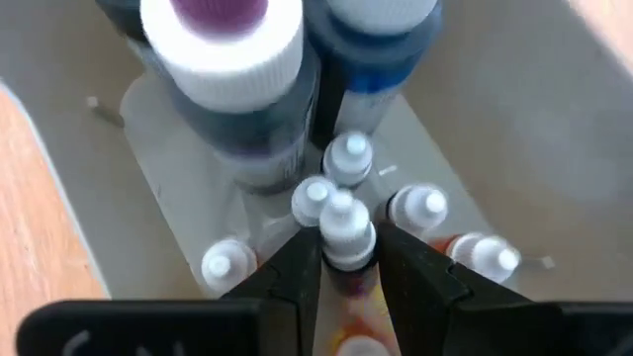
depth of the small white-capped bottle at <342, 229>
In inches, please. No need to be exact.
About 3 inches.
Of the surface at <459, 335> and the surface at <479, 17>, which one is farther from the camera?
Looks like the surface at <479, 17>.
Determine whether the surface at <69, 238> is positioned at a distance of less than 7 inches from the camera. Reply YES or NO.
YES.
I want to know how far the surface at <512, 91> is from the camera. In inches, please. No need to be exact.
Estimated at 4 inches.
